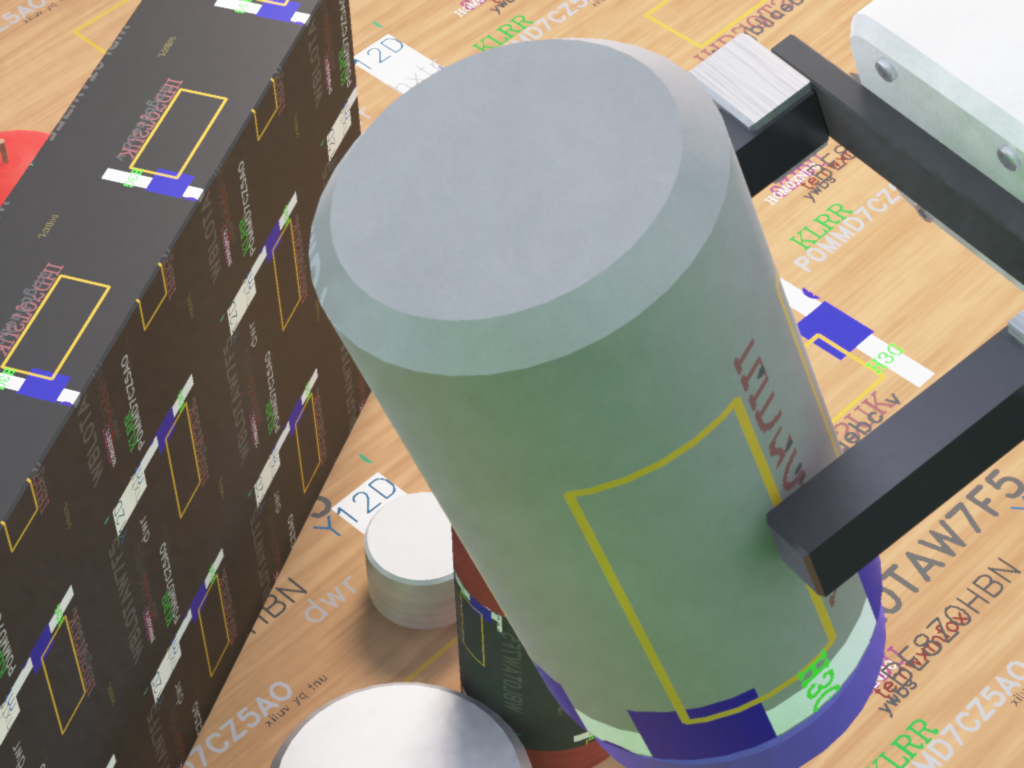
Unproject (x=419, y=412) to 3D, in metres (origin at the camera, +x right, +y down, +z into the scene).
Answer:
(-0.015, 0.005, 0.384)

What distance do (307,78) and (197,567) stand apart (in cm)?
15.9

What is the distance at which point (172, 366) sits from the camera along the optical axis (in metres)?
0.710

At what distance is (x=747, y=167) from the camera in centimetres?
46.9

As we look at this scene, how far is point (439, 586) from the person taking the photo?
818 mm

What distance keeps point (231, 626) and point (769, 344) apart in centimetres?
44.9

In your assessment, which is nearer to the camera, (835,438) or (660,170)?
(660,170)

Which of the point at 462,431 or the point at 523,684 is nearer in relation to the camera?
the point at 462,431

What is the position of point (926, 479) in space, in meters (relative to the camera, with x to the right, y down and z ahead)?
(0.070, 0.016, 0.411)

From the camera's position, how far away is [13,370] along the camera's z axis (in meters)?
0.657

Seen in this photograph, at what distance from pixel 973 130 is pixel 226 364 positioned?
14.43 inches

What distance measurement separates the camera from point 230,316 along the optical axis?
0.748 meters

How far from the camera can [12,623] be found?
2.103 feet

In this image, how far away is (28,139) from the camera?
906 mm

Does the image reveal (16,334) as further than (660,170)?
Yes

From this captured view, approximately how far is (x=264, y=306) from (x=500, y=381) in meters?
0.415

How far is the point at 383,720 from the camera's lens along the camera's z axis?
0.769 m
